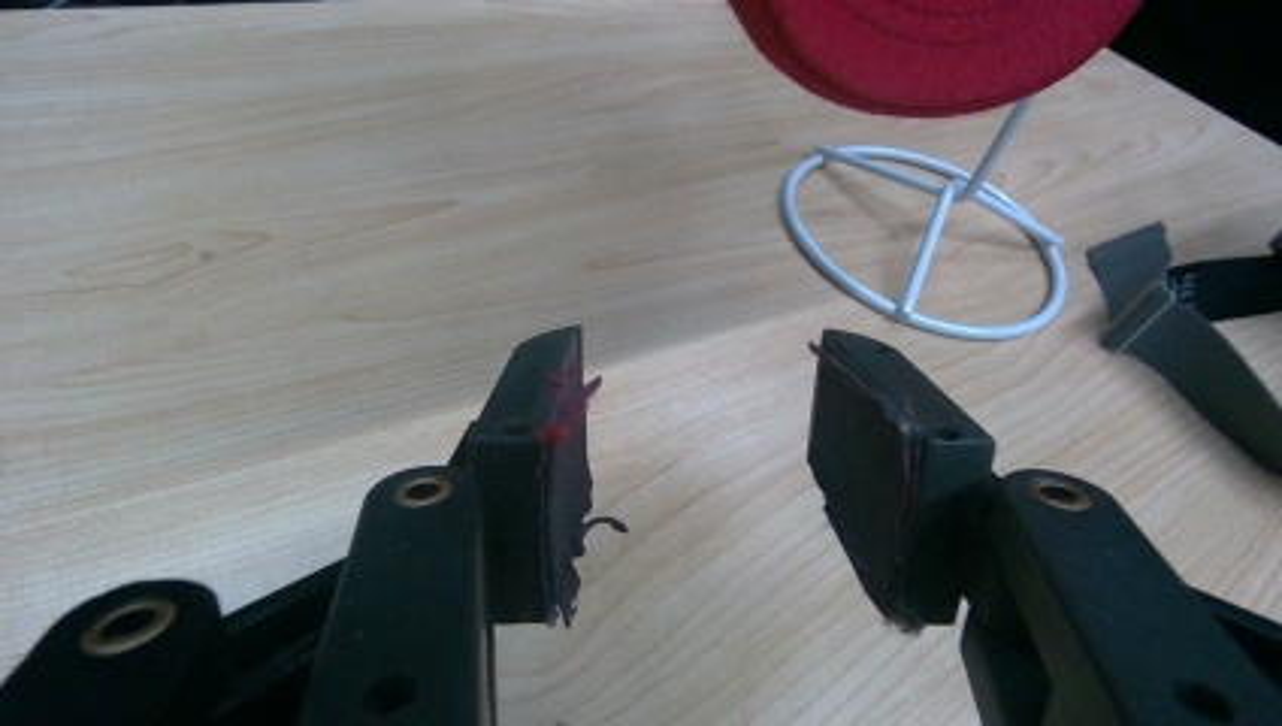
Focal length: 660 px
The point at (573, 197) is 0.000 m above the table.
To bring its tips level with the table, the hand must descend 0.087 m.
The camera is 0.175 m above the table.
